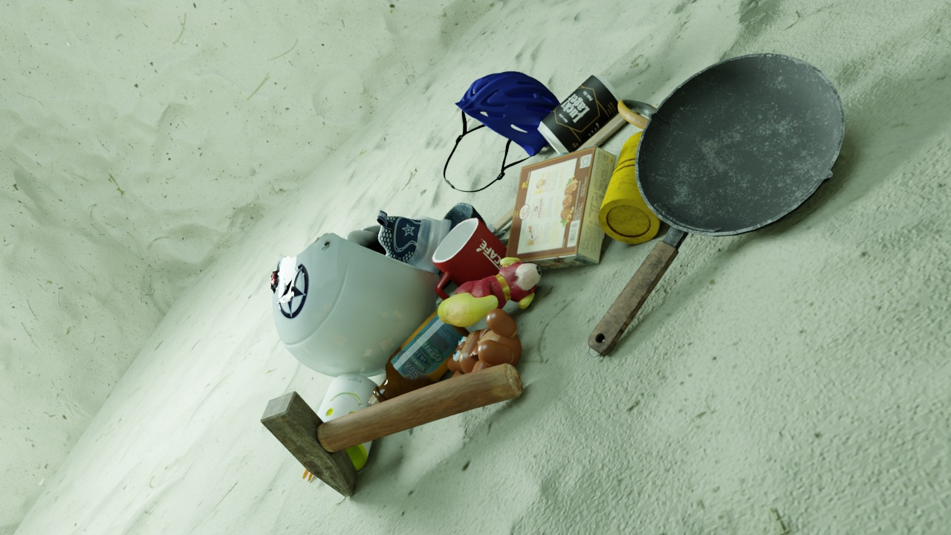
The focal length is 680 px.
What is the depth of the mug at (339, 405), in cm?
91.3
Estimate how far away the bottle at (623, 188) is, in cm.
81.9
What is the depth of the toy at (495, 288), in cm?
86.1
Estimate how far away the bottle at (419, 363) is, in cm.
89.9
